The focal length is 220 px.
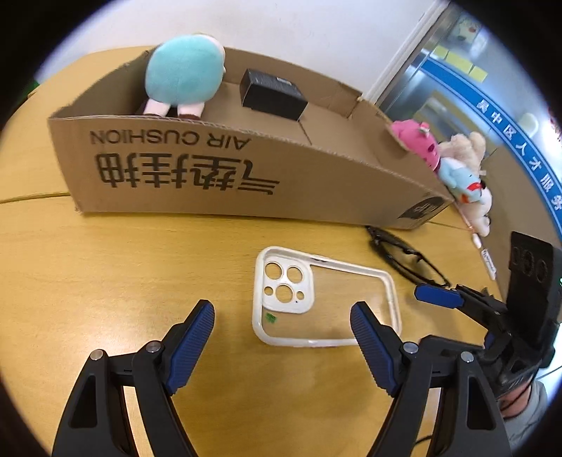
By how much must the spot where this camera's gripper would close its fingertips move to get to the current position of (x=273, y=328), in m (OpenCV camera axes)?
(-0.005, 0.024, 0.012)

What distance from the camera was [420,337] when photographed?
0.190m

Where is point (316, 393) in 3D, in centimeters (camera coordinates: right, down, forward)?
(2.5, 10.6, 12.6)

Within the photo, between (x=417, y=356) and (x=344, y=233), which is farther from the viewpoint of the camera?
(x=344, y=233)

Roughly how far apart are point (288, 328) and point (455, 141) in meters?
0.691

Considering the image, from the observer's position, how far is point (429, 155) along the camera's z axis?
16.16 inches

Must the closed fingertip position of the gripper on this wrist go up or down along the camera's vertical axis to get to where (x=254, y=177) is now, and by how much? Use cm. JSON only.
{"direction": "up", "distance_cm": 7.7}

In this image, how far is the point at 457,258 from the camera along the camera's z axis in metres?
0.329

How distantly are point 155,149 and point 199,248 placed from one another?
0.078 metres

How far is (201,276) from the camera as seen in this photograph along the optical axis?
0.465 feet

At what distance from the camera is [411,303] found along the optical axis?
209mm

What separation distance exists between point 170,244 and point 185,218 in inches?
1.02

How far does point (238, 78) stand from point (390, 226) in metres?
0.363

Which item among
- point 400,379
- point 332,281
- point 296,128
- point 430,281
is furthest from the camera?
point 296,128

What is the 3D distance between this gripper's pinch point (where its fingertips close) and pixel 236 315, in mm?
33

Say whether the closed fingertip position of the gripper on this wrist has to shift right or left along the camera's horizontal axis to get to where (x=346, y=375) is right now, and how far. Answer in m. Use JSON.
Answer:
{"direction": "right", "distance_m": 0.051}

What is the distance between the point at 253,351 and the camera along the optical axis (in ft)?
0.423

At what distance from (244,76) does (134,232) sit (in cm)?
31.3

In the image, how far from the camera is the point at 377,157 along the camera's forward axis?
360mm

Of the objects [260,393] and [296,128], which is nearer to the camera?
[260,393]

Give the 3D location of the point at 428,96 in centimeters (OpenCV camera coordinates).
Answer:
(64.7, -64.1, 62.6)

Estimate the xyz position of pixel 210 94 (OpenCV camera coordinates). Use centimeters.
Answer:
(-7.7, -16.5, 19.2)

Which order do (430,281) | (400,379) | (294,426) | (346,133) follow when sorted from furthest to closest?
1. (346,133)
2. (430,281)
3. (294,426)
4. (400,379)

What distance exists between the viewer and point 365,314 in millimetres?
98

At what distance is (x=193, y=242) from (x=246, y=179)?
0.198ft

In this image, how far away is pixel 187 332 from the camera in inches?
3.26

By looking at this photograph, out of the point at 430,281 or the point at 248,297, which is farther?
the point at 430,281
